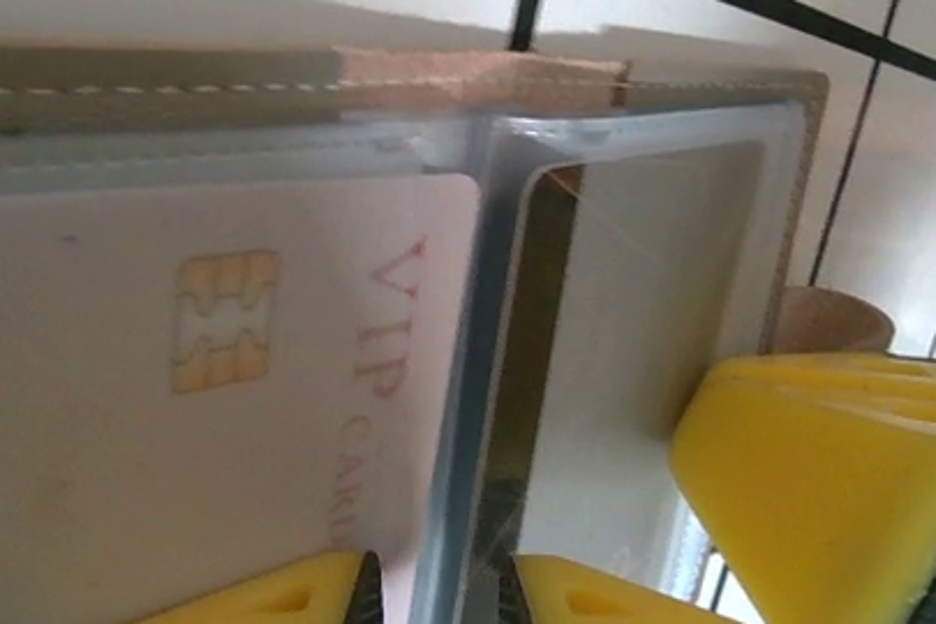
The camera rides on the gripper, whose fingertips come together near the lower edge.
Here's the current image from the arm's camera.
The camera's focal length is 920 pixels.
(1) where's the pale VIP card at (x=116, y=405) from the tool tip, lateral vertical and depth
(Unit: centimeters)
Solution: Left by 2.4 cm; up by 3.4 cm; back by 1.4 cm.
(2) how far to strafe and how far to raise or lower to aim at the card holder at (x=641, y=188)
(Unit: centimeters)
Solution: Right by 2.4 cm; up by 3.2 cm.
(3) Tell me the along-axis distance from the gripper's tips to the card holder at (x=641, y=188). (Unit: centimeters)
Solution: About 3.2 cm.
